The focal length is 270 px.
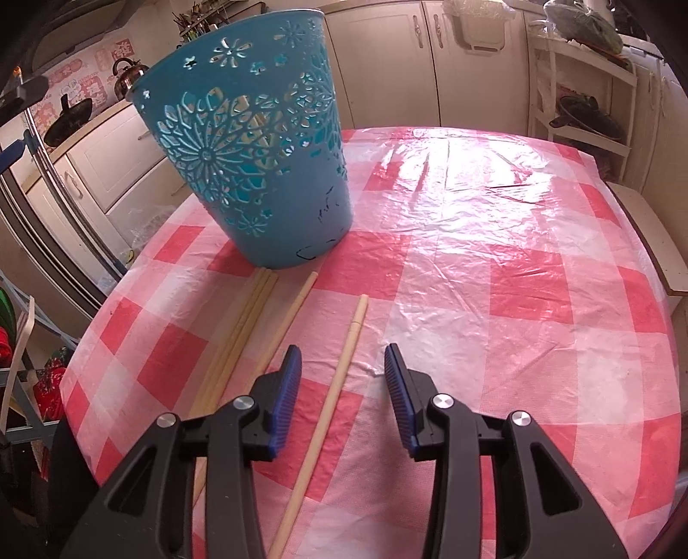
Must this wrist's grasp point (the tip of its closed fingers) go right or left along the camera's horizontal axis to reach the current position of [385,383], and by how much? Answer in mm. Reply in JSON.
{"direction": "right", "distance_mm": 19}

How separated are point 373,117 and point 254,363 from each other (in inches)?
43.94

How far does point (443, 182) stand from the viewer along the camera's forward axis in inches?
8.30

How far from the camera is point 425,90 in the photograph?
30.05 inches

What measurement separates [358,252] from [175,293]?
0.164 meters

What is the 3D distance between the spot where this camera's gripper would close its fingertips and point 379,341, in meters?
0.021

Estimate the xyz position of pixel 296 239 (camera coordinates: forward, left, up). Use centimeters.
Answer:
(16.9, 3.1, 3.2)

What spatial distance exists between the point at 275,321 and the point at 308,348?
31 millimetres

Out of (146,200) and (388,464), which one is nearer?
(388,464)

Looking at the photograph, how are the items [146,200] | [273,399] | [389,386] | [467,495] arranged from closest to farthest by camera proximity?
[467,495], [273,399], [389,386], [146,200]

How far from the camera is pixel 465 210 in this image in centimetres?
18.3

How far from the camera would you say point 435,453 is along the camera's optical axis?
6.5 cm

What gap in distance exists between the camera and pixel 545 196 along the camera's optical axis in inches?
6.72

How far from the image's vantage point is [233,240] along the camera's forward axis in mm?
178

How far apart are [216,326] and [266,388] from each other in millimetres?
98

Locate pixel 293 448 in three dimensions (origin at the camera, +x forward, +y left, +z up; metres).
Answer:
(0.108, 0.024, -0.077)

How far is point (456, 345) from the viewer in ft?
0.403

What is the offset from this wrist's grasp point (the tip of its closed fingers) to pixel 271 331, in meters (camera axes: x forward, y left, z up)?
(0.026, 0.045, 0.010)

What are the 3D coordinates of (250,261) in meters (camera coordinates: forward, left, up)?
(0.198, 0.074, 0.021)

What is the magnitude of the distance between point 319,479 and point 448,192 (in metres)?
0.221

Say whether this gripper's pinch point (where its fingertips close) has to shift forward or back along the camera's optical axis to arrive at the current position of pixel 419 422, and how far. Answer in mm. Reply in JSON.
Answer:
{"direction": "back", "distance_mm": 57}

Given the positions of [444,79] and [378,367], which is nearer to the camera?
[378,367]

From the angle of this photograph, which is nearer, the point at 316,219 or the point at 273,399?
the point at 273,399

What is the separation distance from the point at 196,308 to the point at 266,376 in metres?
0.121

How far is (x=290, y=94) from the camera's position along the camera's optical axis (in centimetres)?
10.1

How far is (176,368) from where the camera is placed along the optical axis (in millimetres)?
151

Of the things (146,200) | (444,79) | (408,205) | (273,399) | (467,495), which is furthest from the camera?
(146,200)
